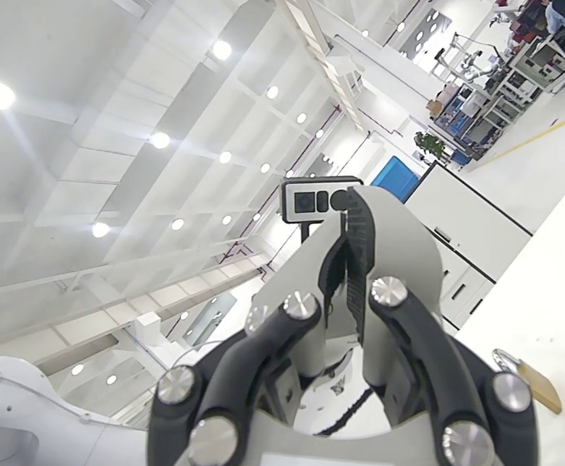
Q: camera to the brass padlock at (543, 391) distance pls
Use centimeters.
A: 28.8 cm
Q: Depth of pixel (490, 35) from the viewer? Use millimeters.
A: 5460 mm
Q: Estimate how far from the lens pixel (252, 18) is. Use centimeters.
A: 414.9 cm
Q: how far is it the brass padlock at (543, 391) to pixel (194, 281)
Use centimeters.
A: 701.2 cm
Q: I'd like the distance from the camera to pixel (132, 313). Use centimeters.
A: 578.0 cm
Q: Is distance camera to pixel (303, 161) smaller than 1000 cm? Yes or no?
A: Yes
